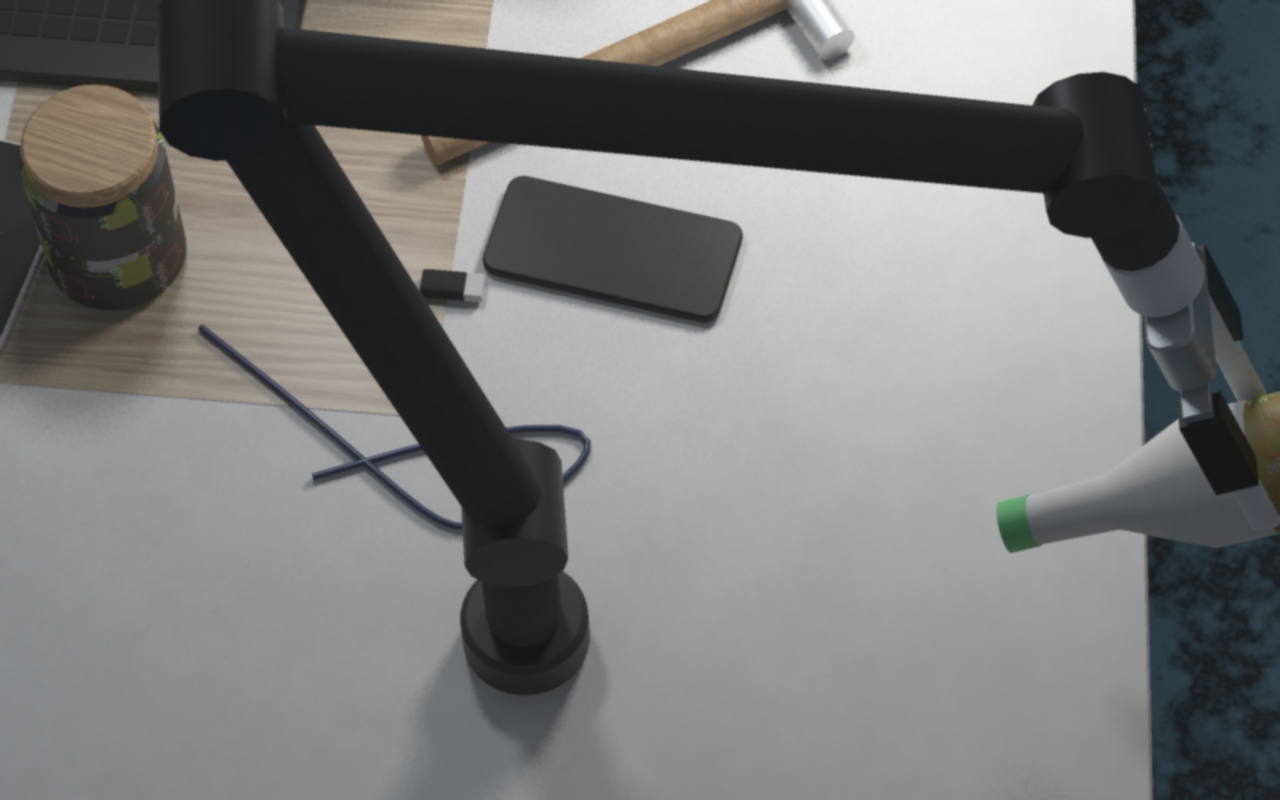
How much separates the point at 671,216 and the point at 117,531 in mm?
394

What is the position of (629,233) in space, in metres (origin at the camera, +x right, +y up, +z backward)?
(-0.007, 0.103, -2.335)

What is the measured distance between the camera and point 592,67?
174.7 centimetres

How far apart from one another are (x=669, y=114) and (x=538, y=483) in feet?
1.145

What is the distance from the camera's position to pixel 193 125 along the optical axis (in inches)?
65.93

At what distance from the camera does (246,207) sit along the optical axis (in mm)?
2359

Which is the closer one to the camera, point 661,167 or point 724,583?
point 724,583

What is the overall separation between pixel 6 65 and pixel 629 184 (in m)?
0.406

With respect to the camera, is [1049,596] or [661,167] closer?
[1049,596]

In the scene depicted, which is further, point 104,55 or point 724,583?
point 104,55

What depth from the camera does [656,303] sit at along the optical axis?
7.574ft

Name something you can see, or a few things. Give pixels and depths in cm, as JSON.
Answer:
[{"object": "jar", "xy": [102, 197], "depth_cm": 221.6}, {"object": "plug", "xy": [452, 285], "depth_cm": 231.5}]

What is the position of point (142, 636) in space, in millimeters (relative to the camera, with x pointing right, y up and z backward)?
(-291, -139, -2210)

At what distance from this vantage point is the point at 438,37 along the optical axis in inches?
95.36

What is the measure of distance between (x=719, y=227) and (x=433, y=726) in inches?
14.76

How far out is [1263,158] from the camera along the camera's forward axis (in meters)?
3.397

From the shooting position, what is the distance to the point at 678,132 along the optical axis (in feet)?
5.772

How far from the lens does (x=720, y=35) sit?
240.3 centimetres
